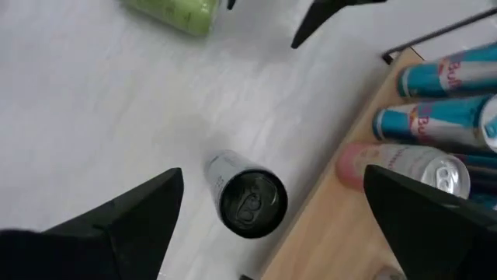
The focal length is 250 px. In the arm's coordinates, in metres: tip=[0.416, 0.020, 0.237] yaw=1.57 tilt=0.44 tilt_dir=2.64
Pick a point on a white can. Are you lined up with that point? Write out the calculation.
White can: pixel (249, 193)
Spot straight below the gripper: (215, 158)
Error right in the image: about 0.011 m
Error up in the image: about -0.020 m
Image right, in the arm's axes = (cos(yaw), sin(yaw)) = (cos(1.57), sin(1.57)) = (0.001, 1.000)
Image up, in the arm's axes = (-sin(yaw), cos(yaw)) = (-1.000, 0.001)
Move = error right * image right + error up * image up = 0.011 * (0.001, 1.000) + (-0.020) * (-1.000, 0.001) = (0.020, 0.011) m
Target = tip + move = (0.416, 0.020) + (0.020, 0.011) = (0.436, 0.031) m
Distance to move = sqrt(0.020^2 + 0.011^2) = 0.023 m
Lined up (within 0.02 m)? 0.023 >= 0.02, so no
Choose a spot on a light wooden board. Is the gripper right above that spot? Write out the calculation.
Light wooden board: pixel (334, 247)
Spot straight below the gripper: (215, 158)
Error right in the image: about 0.160 m
Error up in the image: about -0.122 m
Image right, in the arm's axes = (cos(yaw), sin(yaw)) = (cos(1.57), sin(1.57)) = (0.001, 1.000)
Image up, in the arm's axes = (-sin(yaw), cos(yaw)) = (-1.000, 0.001)
Move = error right * image right + error up * image up = 0.160 * (0.001, 1.000) + (-0.122) * (-1.000, 0.001) = (0.122, 0.160) m
Target = tip + move = (0.416, 0.020) + (0.122, 0.160) = (0.538, 0.180) m
Distance to move = sqrt(0.122^2 + 0.160^2) = 0.201 m
Lined up (within 0.02 m)? 0.201 >= 0.02, so no
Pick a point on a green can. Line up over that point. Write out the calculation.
Green can: pixel (189, 15)
Spot straight below the gripper: (215, 158)
Error right in the image: about -0.036 m
Error up in the image: about 0.159 m
Image right, in the arm's axes = (cos(yaw), sin(yaw)) = (cos(1.57), sin(1.57)) = (0.001, 1.000)
Image up, in the arm's axes = (-sin(yaw), cos(yaw)) = (-1.000, 0.001)
Move = error right * image right + error up * image up = -0.036 * (0.001, 1.000) + 0.159 * (-1.000, 0.001) = (-0.159, -0.036) m
Target = tip + move = (0.416, 0.020) + (-0.159, -0.036) = (0.257, -0.016) m
Distance to move = sqrt((-0.159)^2 + (-0.036)^2) = 0.163 m
Lined up before moving (within 0.02 m)? 0.163 >= 0.02, so no
